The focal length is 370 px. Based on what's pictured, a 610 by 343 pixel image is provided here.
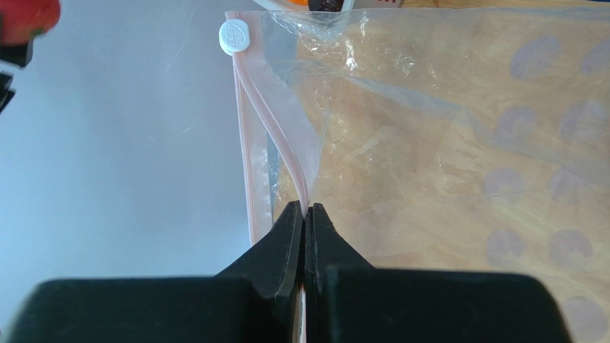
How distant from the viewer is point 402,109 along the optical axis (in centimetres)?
39.9

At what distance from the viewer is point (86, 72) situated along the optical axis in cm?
55.5

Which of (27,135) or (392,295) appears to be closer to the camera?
(392,295)

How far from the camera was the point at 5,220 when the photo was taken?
1.919 feet

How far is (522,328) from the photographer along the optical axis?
0.100ft

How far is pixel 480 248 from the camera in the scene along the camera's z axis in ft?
1.234

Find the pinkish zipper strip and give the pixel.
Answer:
(284,146)

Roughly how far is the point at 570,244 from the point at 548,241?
1.7 cm

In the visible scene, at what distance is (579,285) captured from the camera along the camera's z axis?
11.74 inches

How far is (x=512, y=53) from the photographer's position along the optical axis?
32.7 centimetres

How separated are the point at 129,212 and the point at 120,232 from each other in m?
0.044

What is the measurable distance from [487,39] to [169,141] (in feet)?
1.750

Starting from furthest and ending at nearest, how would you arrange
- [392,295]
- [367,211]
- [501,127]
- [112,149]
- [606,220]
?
[112,149] > [367,211] > [501,127] > [606,220] > [392,295]

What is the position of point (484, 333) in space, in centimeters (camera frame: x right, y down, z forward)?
(1.5, 1.4, 3.0)

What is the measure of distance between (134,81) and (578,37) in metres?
0.585

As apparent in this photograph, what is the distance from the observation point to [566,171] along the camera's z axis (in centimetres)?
29.9

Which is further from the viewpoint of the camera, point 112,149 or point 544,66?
point 112,149

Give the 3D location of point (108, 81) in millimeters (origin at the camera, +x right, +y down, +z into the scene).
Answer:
(-314, -144, 575)
